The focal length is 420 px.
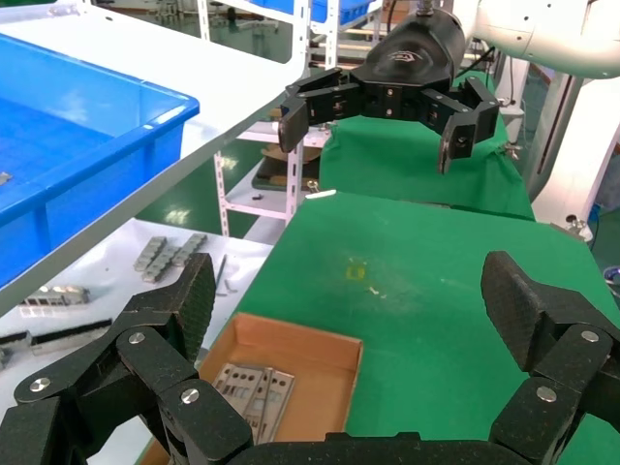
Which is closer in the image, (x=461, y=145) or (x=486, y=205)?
(x=461, y=145)

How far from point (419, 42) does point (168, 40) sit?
58.4 cm

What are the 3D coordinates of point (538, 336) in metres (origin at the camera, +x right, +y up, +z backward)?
(0.067, -0.031, -0.122)

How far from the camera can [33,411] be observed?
3.38 inches

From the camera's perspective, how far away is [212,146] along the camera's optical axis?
1.679 ft

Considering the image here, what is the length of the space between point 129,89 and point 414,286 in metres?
0.524

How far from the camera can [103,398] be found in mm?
99

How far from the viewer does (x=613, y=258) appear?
2419mm

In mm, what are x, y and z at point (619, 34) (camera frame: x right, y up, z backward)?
(375, 240, -501)

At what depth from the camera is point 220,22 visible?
5.036 meters

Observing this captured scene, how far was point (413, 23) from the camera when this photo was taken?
0.365 metres

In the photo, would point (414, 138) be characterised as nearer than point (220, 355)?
No

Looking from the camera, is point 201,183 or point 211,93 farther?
point 201,183

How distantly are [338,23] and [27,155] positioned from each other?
1173mm

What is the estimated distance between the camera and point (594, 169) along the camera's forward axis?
176.8 cm

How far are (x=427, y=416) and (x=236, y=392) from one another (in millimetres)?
237

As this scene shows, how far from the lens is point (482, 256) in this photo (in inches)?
31.83

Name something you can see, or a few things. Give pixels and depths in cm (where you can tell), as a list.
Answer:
- plates (249,392): 50.2 cm
- box (348,374)
